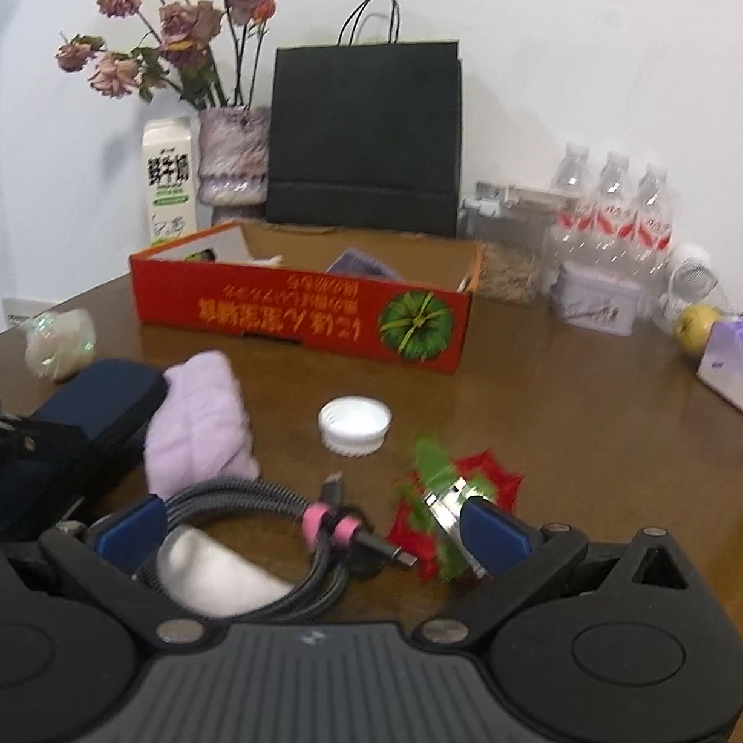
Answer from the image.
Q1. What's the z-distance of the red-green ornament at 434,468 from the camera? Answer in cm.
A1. It's 18.4 centimeters away.

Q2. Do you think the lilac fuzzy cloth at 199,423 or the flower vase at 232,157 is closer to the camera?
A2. It's the lilac fuzzy cloth.

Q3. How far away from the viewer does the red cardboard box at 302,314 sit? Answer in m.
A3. It's roughly 0.366 meters from the lens.

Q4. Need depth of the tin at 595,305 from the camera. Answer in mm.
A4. About 447 millimeters from the camera.

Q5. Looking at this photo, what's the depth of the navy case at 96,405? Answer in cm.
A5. Somewhere near 22.4 centimeters.

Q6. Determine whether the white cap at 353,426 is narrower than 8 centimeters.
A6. Yes

